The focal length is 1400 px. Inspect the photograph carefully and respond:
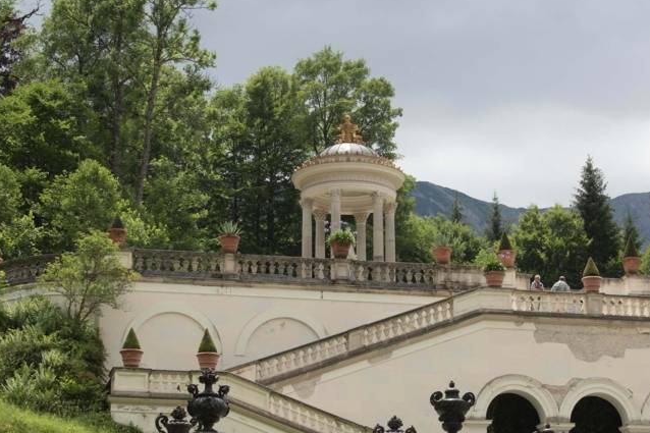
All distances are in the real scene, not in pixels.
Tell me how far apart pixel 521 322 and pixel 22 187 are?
72.2ft

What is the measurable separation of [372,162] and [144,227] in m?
9.12

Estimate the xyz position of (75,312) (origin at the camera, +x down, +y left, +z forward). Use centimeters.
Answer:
(240, 624, 3495)

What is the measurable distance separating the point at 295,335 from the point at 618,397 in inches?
338

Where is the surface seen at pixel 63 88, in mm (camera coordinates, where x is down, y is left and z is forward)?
(-4931, 10039, 53635)

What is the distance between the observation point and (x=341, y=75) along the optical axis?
202 feet

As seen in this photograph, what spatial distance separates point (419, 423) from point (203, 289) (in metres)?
6.88

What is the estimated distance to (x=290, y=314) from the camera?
37439 millimetres

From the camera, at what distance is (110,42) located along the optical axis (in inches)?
2152

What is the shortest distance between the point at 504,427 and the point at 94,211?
53.9 ft

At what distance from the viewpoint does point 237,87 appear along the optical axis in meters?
64.1

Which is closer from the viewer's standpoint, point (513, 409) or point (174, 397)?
point (174, 397)

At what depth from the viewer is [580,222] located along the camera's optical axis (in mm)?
71074

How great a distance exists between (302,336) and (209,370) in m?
16.6

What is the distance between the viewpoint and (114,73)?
177ft

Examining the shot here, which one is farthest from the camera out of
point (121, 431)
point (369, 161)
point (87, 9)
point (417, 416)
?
point (87, 9)

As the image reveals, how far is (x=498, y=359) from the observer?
115 feet

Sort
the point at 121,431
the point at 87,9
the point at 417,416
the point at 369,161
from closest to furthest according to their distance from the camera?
the point at 121,431 < the point at 417,416 < the point at 369,161 < the point at 87,9

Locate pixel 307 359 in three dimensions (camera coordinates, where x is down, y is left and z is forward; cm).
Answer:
(341, 43, 3337)

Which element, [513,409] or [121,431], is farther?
[513,409]

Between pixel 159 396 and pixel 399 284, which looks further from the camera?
pixel 399 284

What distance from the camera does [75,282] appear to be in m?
34.2

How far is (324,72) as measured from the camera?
6263 centimetres
